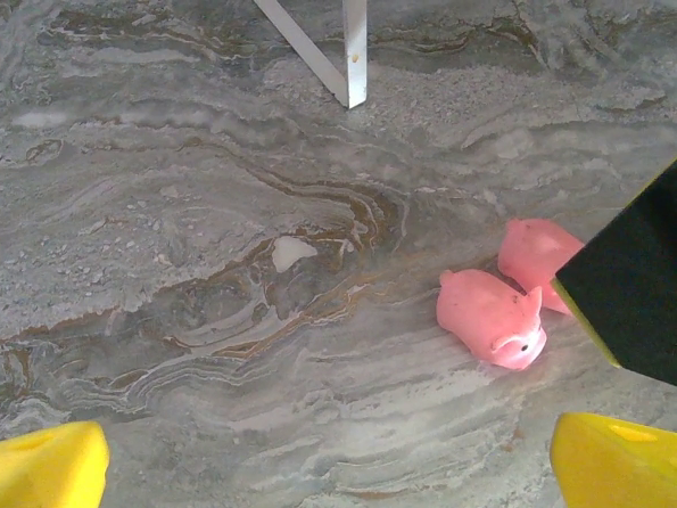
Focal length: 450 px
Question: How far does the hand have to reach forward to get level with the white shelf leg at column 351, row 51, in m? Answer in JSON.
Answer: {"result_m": 0.173}

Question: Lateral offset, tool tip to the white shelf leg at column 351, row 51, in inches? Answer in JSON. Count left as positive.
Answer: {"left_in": -0.5}

